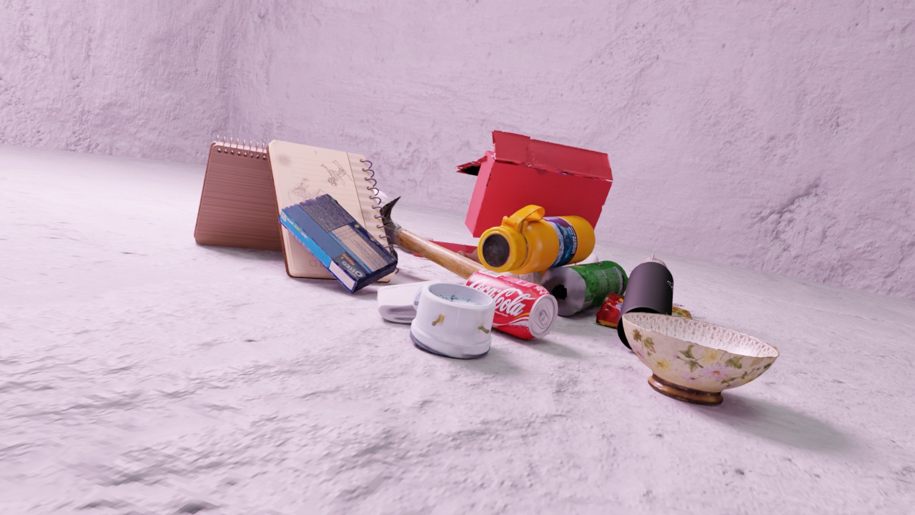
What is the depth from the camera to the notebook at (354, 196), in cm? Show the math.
Opposite edges: (328, 149), (328, 278)
Actual size across the view ≈ 18.7 cm
Size in the image = 278 - 149 = 129 px
Focal length ≈ 660 px
Depth = focal length * actual size / size in the image = 660 * 18.7 / 129 = 95.7 cm
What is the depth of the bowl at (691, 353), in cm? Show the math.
Opposite edges: (621, 317), (777, 357)
Actual size across the view ≈ 15.8 cm
Size in the image = sqrt((777 - 621)^2 + (357 - 317)^2) = 161 px
Depth = focal length * actual size / size in the image = 660 * 15.8 / 161 = 64.8 cm
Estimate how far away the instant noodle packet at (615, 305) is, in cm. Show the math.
Opposite edges: (603, 302), (691, 317)
Actual size across the view ≈ 12.8 cm
Size in the image = sqrt((691 - 603)^2 + (317 - 302)^2) = 89 px
Depth = focal length * actual size / size in the image = 660 * 12.8 / 89 = 94.9 cm
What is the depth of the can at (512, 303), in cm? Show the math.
Opposite edges: (465, 284), (557, 313)
Actual size across the view ≈ 11.2 cm
Size in the image = sqrt((557 - 465)^2 + (313 - 284)^2) = 96 px
Depth = focal length * actual size / size in the image = 660 * 11.2 / 96 = 77.0 cm
